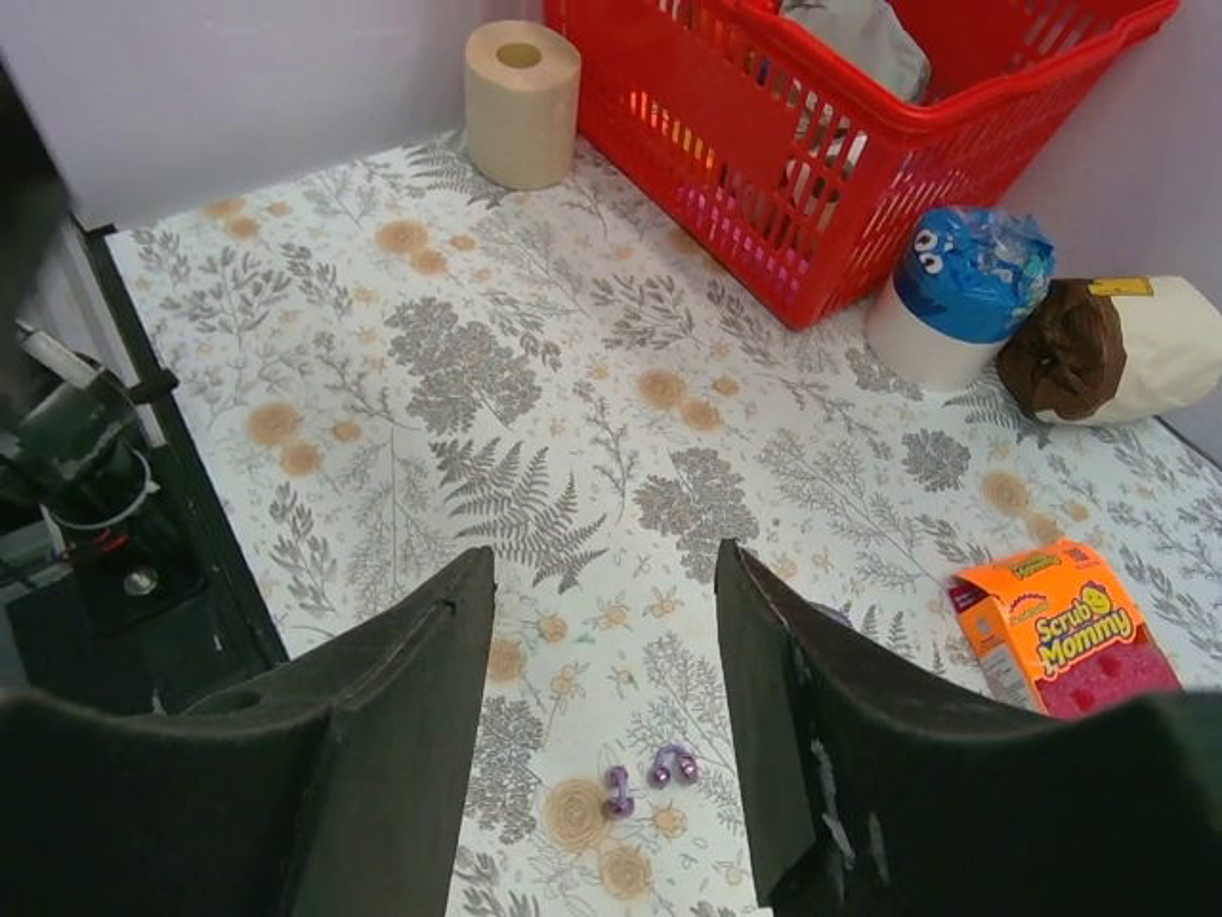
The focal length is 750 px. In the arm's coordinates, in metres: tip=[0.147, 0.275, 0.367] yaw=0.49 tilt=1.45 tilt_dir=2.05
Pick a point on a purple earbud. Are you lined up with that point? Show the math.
Purple earbud: at (659, 774)
Spot straight below the gripper: (560, 821)
Offset right in the picture ≈ 0.060 m
Offset up in the picture ≈ 0.027 m
Picture right, in the arm's axes = (cos(yaw), sin(yaw)) = (cos(0.49), sin(0.49)) = (0.882, 0.471)
Picture up, in the arm's axes = (-sin(yaw), cos(yaw)) = (-0.471, 0.882)
Move = offset right × picture right + offset up × picture up = 0.060 × (0.882, 0.471) + 0.027 × (-0.471, 0.882) = (0.040, 0.052) m
Goal = tip + move = (0.147, 0.275) + (0.040, 0.052) = (0.187, 0.327) m
Distance to move = √(0.040² + 0.052²) = 0.066 m
Lined up (within 0.02 m)? 0.066 ≥ 0.02, so no
